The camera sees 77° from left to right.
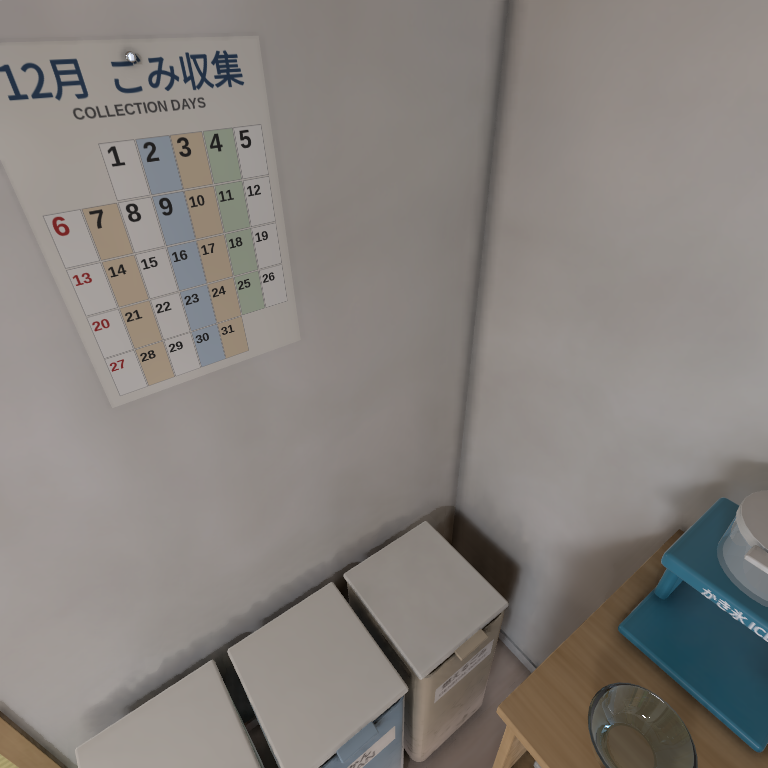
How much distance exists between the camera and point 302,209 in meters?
0.715

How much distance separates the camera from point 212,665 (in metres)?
0.993

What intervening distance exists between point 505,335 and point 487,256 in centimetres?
16.9

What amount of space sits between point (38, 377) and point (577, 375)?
0.857 m

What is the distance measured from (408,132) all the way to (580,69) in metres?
0.262

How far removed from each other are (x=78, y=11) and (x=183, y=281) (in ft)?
0.959

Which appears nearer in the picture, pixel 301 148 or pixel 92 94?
pixel 92 94

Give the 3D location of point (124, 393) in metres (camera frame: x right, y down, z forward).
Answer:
(-0.366, 0.013, 0.683)

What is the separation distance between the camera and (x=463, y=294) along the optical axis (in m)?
1.026

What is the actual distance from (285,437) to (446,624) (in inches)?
21.60

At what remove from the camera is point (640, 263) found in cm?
74.1

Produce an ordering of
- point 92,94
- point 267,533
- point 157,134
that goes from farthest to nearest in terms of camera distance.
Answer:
point 267,533 → point 157,134 → point 92,94

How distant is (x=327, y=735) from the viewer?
89.1 centimetres

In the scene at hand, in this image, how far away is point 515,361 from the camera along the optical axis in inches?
40.79

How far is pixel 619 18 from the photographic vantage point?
0.644 meters

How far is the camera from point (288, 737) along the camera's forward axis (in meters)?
0.890

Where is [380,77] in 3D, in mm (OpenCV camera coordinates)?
(-5, -437, 691)

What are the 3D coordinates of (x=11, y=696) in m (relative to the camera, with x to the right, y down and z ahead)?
(-0.625, 0.524, 0.813)

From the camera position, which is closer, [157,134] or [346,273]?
[157,134]

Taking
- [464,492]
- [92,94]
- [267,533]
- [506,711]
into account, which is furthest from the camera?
[464,492]

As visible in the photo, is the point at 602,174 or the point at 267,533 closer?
the point at 602,174

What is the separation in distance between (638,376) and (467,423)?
50.7 centimetres

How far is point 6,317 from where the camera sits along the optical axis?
1.831 ft
